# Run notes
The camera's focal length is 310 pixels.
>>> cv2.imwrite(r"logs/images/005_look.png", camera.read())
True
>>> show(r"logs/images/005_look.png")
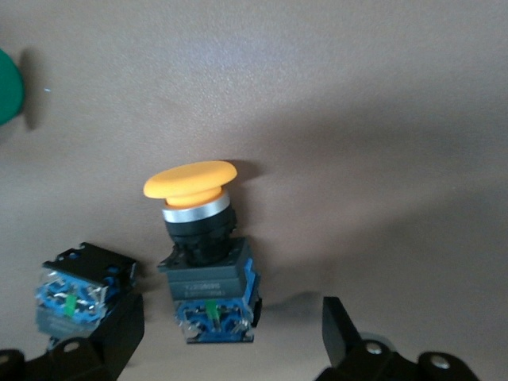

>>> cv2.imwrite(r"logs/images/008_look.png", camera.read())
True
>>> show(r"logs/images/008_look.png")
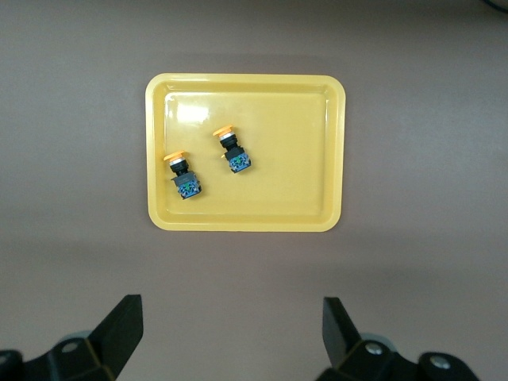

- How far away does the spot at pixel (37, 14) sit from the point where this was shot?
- 0.52 m
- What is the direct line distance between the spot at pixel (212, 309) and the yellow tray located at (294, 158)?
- 0.32 m
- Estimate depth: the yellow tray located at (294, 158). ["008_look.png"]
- 0.55 m
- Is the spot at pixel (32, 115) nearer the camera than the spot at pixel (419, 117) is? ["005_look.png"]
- No
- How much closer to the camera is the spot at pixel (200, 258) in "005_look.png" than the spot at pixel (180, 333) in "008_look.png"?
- 0.46 m
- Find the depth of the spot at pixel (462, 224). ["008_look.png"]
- 0.56 m
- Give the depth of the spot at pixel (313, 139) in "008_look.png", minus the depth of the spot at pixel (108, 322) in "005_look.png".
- 0.42 m
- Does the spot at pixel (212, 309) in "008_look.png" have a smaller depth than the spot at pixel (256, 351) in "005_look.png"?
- No
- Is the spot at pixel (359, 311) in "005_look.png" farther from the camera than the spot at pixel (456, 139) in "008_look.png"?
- No
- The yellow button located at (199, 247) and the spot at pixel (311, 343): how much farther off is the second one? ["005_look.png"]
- 0.04 m
